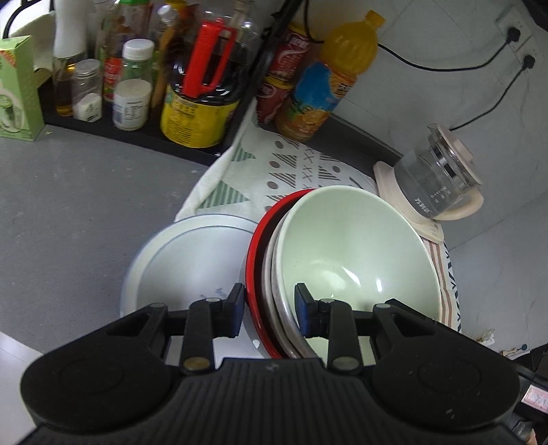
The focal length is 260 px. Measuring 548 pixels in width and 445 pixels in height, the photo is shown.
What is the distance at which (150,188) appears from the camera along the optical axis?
0.299 metres

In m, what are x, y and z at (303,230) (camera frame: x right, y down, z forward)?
(0.025, 0.001, 0.198)

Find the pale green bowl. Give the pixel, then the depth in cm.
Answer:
[360,253], 22.0 cm

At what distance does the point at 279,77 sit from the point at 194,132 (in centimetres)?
18.0

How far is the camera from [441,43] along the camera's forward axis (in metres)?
0.300

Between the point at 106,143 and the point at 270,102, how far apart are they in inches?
10.82

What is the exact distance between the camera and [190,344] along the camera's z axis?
69 millimetres

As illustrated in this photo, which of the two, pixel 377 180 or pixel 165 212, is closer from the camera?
pixel 165 212

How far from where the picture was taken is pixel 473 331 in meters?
0.781

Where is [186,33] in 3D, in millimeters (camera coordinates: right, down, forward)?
(-104, -239, 231)

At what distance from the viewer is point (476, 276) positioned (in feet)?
2.793

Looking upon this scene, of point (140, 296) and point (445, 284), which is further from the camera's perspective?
point (445, 284)

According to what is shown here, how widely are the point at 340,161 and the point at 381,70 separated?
0.681 ft

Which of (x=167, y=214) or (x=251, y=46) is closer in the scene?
(x=251, y=46)

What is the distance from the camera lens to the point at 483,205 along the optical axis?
70.7 centimetres

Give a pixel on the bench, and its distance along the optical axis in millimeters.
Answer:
(78, 212), 242 millimeters

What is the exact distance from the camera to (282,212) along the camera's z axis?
0.581ft

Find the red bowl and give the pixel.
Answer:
(255,245)

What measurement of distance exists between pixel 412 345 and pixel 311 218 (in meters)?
0.142

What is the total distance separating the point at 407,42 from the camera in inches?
12.66
